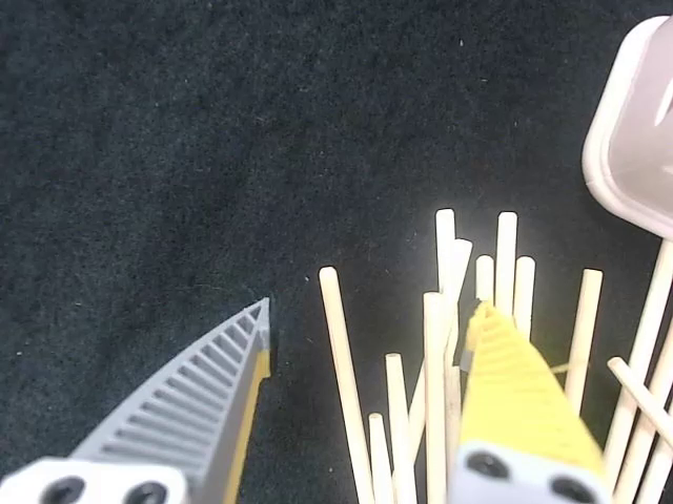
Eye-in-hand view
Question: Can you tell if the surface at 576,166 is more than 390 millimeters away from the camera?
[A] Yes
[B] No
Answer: [B] No

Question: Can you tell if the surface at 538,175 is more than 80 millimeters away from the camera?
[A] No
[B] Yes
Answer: [B] Yes

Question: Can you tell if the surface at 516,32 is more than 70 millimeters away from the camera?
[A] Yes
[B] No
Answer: [A] Yes

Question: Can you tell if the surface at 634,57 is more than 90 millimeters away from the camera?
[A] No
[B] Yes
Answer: [B] Yes

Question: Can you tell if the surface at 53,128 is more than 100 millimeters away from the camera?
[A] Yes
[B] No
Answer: [A] Yes

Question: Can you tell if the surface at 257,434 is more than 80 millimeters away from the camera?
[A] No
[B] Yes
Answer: [B] Yes

